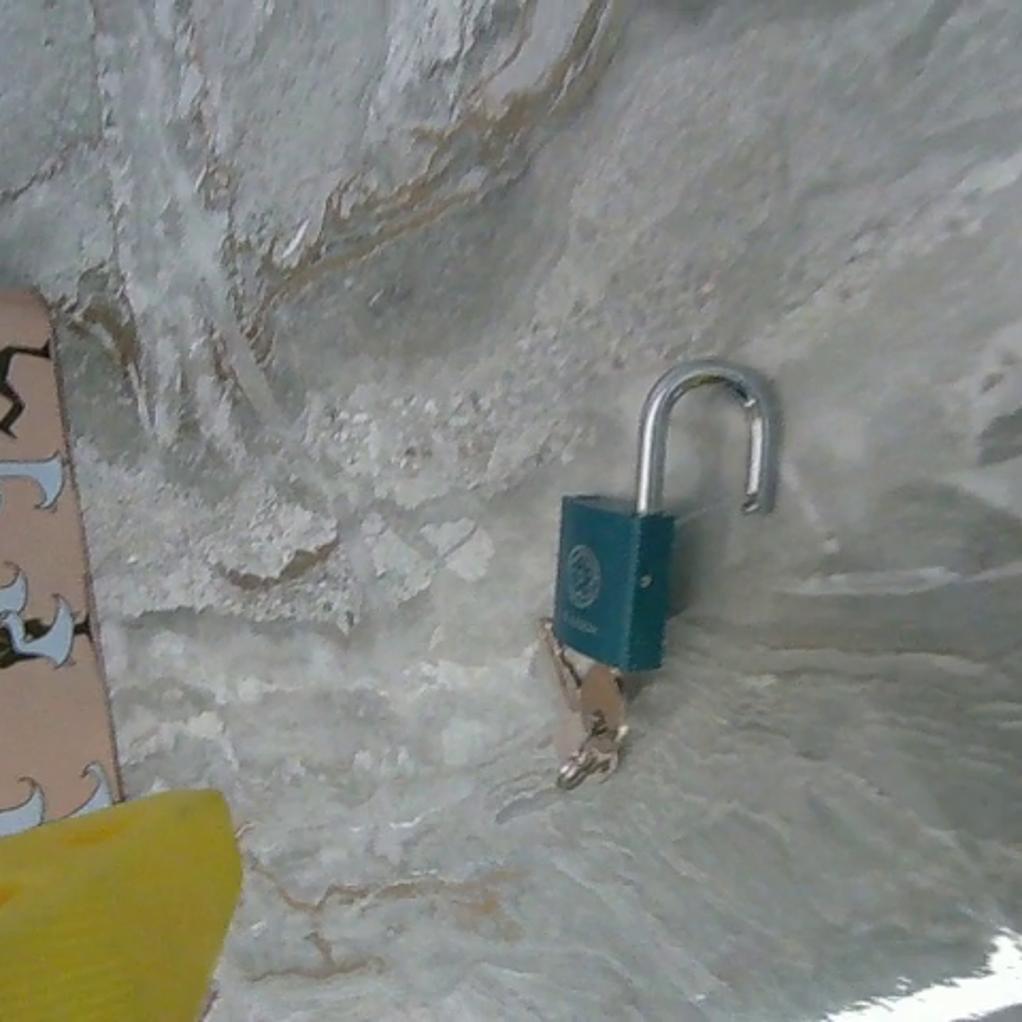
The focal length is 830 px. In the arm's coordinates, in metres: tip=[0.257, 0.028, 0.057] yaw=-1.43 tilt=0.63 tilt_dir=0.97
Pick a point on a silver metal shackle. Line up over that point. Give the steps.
Silver metal shackle: pixel (686, 377)
Spot straight below the gripper: (778, 722)
Offset right in the picture ≈ -0.014 m
Offset up in the picture ≈ 0.057 m
Picture right, in the arm's axes = (cos(yaw), sin(yaw)) = (cos(-1.43), sin(-1.43)) = (0.140, -0.990)
Picture up, in the arm's axes = (-sin(yaw), cos(yaw)) = (0.990, 0.140)
Move = offset right × picture right + offset up × picture up = -0.014 × (0.140, -0.990) + 0.057 × (0.990, 0.140) = (0.054, 0.022) m
New position = tip + move = (0.257, 0.028) + (0.054, 0.022) = (0.311, 0.050) m
Distance to move = √(0.054² + 0.022²) = 0.058 m
Lined up to begin with (within 0.02 m)? 0.058 ≥ 0.02, so no
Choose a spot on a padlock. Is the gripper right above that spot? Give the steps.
Padlock: pixel (616, 552)
Spot straight below the gripper: (778, 722)
Offset right in the picture ≈ -0.020 m
Offset up in the picture ≈ 0.028 m
Picture right, in the arm's axes = (cos(yaw), sin(yaw)) = (cos(-1.43), sin(-1.43)) = (0.140, -0.990)
Picture up, in the arm's axes = (-sin(yaw), cos(yaw)) = (0.990, 0.140)
Move = offset right × picture right + offset up × picture up = -0.020 × (0.140, -0.990) + 0.028 × (0.990, 0.140) = (0.025, 0.024) m
New position = tip + move = (0.257, 0.028) + (0.025, 0.024) = (0.282, 0.052) m
Distance to move = √(0.025² + 0.024²) = 0.035 m
Lined up (within 0.02 m)? 0.035 ≥ 0.02, so no
